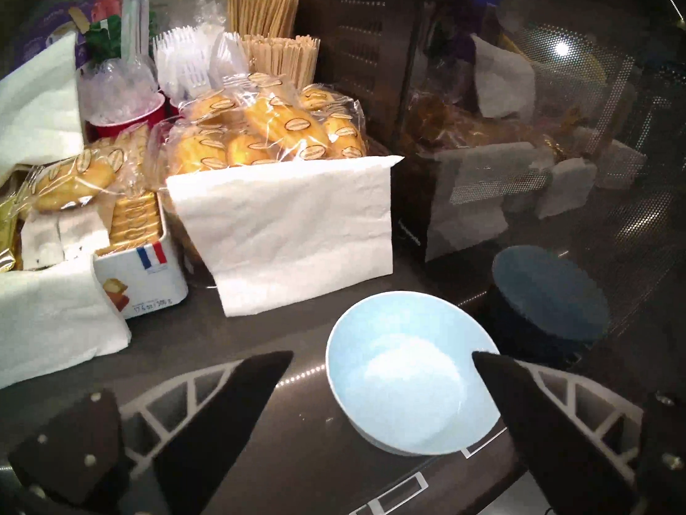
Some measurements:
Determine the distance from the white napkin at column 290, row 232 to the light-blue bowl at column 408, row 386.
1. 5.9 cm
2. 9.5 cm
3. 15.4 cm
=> 3
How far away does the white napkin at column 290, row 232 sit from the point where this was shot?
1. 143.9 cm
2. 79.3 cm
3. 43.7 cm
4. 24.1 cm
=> 4
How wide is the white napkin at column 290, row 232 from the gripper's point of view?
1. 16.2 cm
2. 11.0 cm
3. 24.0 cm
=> 1
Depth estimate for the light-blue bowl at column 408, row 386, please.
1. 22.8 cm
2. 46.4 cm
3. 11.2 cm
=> 1
